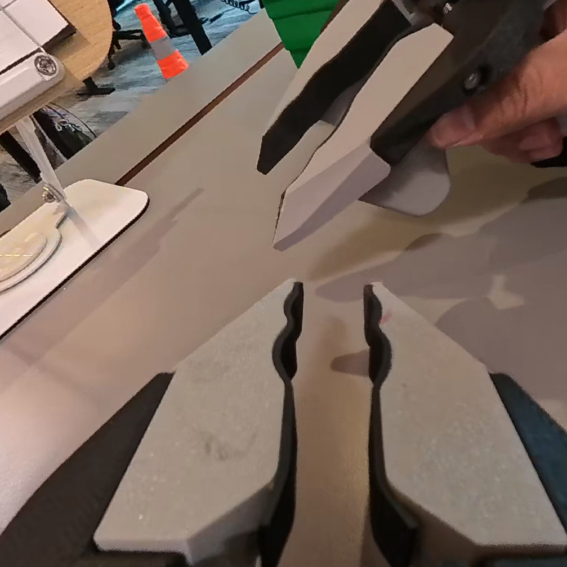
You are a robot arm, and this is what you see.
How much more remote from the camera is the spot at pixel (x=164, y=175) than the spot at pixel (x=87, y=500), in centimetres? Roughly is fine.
39cm
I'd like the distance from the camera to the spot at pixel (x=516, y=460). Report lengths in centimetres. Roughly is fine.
7cm
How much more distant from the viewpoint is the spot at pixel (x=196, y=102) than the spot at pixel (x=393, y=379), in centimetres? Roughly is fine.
49cm
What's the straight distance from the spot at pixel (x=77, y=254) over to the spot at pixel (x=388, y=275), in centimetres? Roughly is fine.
28cm
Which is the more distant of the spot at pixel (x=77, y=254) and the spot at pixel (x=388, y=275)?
the spot at pixel (x=77, y=254)
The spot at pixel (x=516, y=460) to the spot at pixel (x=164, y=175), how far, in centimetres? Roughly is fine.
44cm
